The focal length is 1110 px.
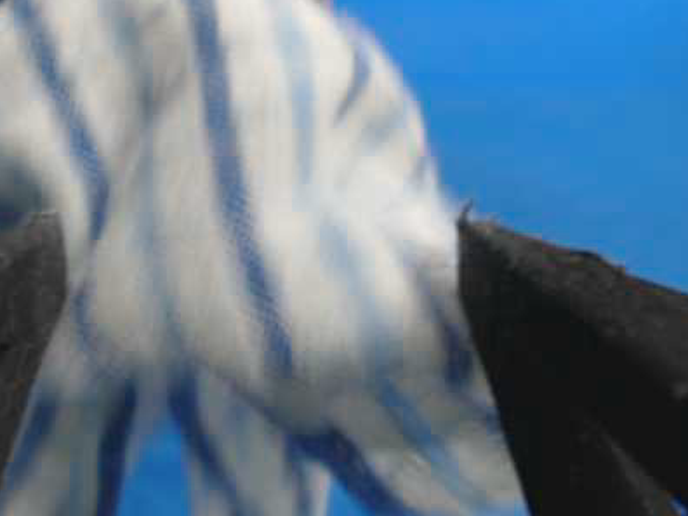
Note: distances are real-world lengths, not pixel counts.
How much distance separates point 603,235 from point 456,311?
0.36 meters

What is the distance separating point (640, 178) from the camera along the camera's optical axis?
0.54m

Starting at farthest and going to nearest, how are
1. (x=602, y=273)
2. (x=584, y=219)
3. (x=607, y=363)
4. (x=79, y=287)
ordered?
(x=584, y=219), (x=79, y=287), (x=602, y=273), (x=607, y=363)

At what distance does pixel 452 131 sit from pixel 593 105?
7.6 centimetres

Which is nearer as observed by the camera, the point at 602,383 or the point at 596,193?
the point at 602,383

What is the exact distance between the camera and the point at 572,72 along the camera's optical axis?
1.906ft

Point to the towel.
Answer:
[211,231]

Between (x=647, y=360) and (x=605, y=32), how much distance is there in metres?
0.53

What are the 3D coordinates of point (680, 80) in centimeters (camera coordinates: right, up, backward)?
(17.3, 9.2, -58.3)

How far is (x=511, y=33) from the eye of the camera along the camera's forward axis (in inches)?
23.44

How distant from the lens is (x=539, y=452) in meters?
0.14

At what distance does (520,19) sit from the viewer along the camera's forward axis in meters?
0.60

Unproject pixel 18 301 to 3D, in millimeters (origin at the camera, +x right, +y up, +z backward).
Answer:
(-42, -6, -141)

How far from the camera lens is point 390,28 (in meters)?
0.59

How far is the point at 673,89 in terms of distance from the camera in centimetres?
57.8

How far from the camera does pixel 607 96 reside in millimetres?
571

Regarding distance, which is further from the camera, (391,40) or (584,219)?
(391,40)

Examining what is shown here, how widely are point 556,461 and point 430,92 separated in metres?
0.44
